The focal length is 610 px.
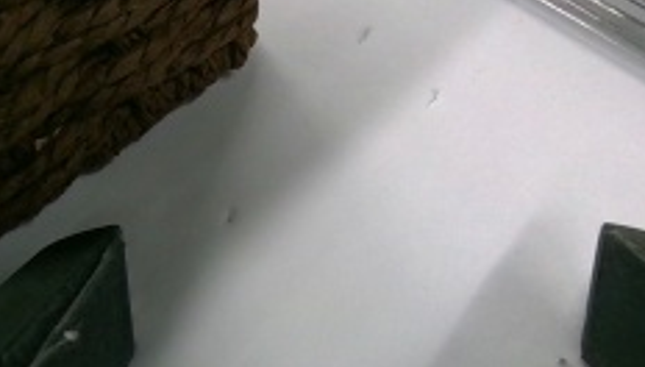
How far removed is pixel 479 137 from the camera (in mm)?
123

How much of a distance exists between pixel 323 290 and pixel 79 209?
0.048 metres

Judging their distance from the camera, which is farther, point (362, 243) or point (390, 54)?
point (390, 54)

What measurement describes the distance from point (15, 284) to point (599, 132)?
11.0cm

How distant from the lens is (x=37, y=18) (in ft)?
0.284

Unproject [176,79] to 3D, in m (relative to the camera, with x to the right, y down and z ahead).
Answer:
(-0.028, -0.020, 0.115)

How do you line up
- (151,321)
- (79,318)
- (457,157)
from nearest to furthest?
(79,318) → (151,321) → (457,157)

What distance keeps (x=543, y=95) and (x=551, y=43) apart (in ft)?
0.051

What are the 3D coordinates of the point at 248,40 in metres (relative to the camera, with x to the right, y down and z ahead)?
(-0.015, -0.029, 0.124)

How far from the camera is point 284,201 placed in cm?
11.3

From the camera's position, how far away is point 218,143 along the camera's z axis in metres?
0.120

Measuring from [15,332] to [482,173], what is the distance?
3.43 inches

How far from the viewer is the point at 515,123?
12.5 cm

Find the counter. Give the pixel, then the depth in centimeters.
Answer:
(379, 234), 11.0 centimeters

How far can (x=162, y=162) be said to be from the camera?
11.7cm

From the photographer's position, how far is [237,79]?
128mm

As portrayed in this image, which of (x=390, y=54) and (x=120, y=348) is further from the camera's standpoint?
(x=390, y=54)

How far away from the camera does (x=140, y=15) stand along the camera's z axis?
100 millimetres
